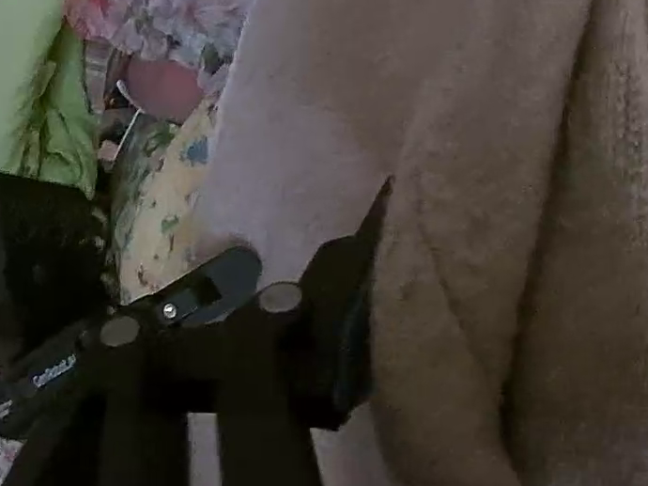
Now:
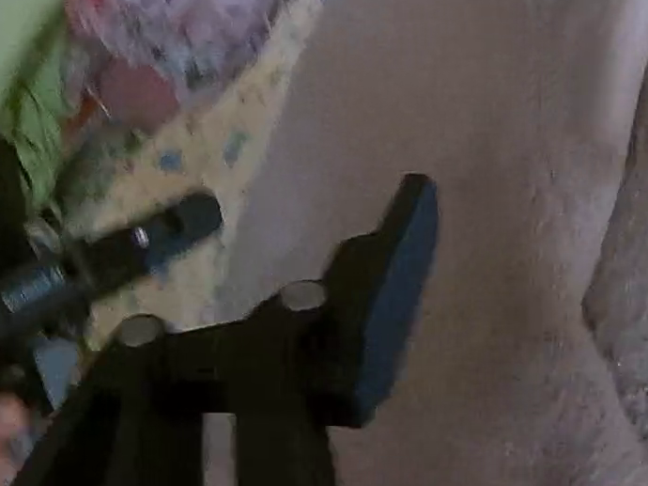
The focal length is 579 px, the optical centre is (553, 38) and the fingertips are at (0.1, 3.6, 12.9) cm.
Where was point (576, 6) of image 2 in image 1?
out of view
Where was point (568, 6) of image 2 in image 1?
out of view
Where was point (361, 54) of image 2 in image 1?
[313, 7]
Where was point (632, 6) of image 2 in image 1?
out of view
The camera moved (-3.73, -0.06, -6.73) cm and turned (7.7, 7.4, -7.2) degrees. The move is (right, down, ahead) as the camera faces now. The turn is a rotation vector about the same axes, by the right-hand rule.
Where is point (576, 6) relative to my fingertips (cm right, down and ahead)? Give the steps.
In image 1: out of view, so can't triangulate
Depth: about 20.3 cm
Right of the camera = (x - centre x) * depth / focal length = (576 - 553) * 20.3 / 579 = 0.8 cm
Down from the camera = (y - centre y) * depth / focal length = (6 - 38) * 20.3 / 579 = -1.1 cm
From the fingertips = (right, down, depth) - fingertips = (0.8, -1.1, 20.3) - (0.1, 3.6, 12.9) = (0.7, -4.7, 7.4) cm
Between the fingers? no
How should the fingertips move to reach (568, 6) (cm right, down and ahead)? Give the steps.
In image 1: out of view, so can't triangulate
Depth: about 20.6 cm
Right of the camera = (x - centre x) * depth / focal length = (568 - 553) * 20.6 / 579 = 0.5 cm
Down from the camera = (y - centre y) * depth / focal length = (6 - 38) * 20.6 / 579 = -1.1 cm
From the fingertips = (right, down, depth) - fingertips = (0.5, -1.1, 20.6) - (0.1, 3.6, 12.9) = (0.4, -4.7, 7.7) cm
Between the fingers? no
